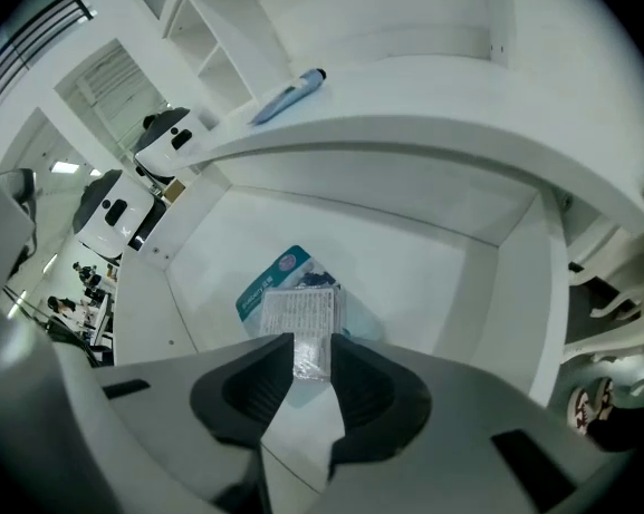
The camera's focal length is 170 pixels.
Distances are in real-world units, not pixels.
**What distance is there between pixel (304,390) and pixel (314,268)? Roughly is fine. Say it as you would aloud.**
One hundred twenty-five millimetres.

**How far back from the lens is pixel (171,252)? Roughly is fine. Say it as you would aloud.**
Three hundred twenty millimetres.

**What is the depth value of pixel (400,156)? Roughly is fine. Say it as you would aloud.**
One hundred seventeen millimetres.

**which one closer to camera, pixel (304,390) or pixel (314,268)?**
Pixel (304,390).

